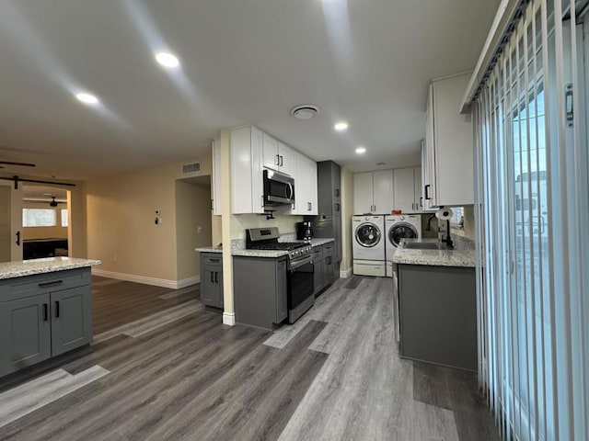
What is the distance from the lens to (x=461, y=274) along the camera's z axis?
1.97m

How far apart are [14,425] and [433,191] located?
330cm

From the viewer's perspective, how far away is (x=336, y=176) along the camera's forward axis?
515cm

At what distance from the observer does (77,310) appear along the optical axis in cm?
235

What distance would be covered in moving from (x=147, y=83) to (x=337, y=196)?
150 inches

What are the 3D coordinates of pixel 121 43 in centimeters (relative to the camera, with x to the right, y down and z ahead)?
(-107, -110, 156)

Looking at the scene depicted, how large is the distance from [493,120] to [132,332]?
3.78 metres

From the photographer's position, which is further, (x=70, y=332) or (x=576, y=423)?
(x=70, y=332)

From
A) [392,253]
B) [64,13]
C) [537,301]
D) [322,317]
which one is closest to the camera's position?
[537,301]

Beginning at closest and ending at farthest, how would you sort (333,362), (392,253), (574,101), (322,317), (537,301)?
(574,101) < (537,301) < (333,362) < (322,317) < (392,253)

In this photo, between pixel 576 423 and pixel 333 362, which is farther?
pixel 333 362

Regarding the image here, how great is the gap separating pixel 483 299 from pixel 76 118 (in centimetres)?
402

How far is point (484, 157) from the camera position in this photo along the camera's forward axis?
1.60 metres

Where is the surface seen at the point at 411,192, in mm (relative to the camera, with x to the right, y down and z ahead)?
(2550, -610, 5477)

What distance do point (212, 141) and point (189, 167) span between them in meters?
1.24

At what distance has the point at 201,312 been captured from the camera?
3477 mm

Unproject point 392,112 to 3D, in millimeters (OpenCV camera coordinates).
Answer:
(1051, -1159, 2701)

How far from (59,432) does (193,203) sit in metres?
4.04

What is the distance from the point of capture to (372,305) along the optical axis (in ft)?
11.8

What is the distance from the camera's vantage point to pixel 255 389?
6.07 ft

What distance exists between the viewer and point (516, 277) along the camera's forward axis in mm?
1188

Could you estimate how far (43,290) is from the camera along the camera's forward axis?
84.1 inches
